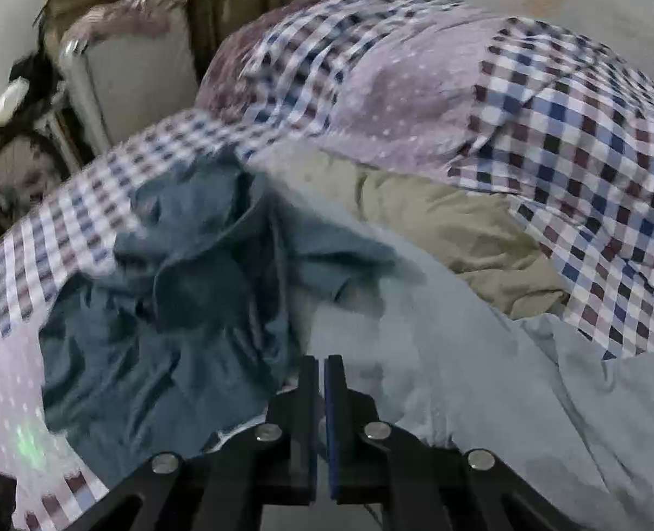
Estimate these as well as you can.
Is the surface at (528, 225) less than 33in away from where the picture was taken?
Yes.
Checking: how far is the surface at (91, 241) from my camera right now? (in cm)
41.7cm.
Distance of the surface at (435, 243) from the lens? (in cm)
31.7cm.
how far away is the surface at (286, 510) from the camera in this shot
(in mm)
187mm.
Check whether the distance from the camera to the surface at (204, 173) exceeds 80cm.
No.
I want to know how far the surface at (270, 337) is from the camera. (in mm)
279mm.
